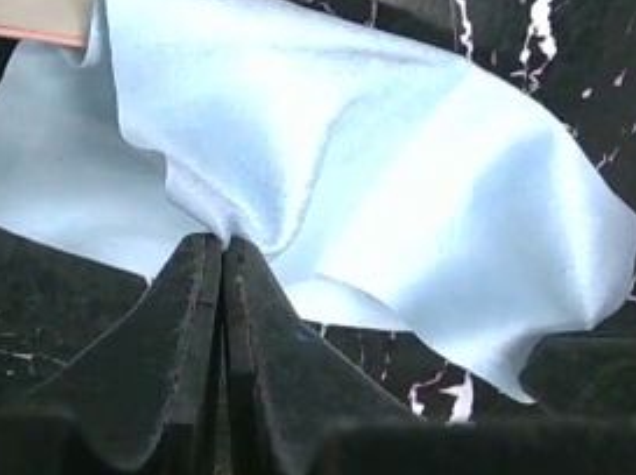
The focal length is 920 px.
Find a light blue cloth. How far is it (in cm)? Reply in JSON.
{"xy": [413, 199], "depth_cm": 18.4}
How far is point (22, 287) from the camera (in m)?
0.193
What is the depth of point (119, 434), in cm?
7.1
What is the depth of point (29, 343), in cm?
19.9
